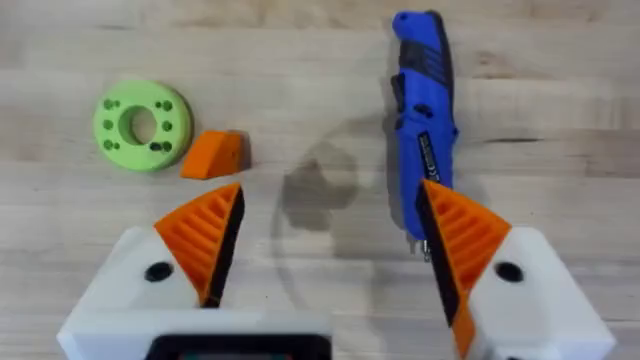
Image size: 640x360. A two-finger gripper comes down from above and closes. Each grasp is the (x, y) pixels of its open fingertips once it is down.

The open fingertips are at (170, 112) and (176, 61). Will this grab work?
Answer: No

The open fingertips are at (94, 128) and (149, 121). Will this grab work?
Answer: Yes

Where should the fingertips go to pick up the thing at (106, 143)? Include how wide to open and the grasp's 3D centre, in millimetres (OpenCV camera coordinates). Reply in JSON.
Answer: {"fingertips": [[147, 124], [153, 73]], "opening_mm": 50, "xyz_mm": [-171, -74, 360]}

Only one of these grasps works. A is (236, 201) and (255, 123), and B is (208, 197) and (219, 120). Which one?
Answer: B

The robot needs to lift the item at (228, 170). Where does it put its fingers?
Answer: [[191, 116], [225, 198]]

